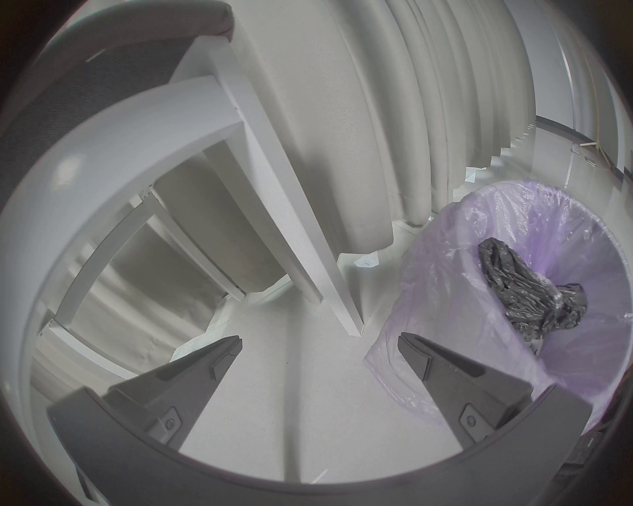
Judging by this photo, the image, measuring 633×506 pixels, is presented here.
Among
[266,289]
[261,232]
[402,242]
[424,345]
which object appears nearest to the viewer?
[424,345]

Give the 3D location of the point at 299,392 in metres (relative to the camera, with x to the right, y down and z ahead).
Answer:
(-0.030, 0.260, 0.264)

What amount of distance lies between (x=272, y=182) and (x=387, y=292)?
13.07 inches

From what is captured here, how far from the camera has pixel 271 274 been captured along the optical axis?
1.440 feet

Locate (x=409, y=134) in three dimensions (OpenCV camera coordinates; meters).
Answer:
(0.191, -0.241, 0.275)

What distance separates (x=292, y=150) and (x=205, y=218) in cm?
21.7

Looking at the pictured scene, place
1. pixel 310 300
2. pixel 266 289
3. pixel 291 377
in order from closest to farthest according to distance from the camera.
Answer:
pixel 291 377 → pixel 310 300 → pixel 266 289

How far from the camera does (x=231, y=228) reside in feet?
1.101

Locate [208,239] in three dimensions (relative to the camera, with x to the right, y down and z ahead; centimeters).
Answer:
(-23.7, -3.1, 34.1)

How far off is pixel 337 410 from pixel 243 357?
0.833ft

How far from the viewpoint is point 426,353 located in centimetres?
6.4

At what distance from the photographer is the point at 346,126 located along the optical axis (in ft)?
0.785

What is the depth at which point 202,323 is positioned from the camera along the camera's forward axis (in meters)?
0.415

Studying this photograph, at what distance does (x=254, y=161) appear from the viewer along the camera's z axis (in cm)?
10.2

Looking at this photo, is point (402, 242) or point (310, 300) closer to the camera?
point (310, 300)

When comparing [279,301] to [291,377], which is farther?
[279,301]

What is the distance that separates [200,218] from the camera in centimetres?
30.4

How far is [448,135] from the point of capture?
0.278m

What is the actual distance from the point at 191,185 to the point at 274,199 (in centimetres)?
25.4

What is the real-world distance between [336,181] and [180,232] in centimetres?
36.3

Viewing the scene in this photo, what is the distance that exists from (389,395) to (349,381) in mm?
73

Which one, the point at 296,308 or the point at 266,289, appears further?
the point at 266,289

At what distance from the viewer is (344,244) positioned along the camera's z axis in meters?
0.420
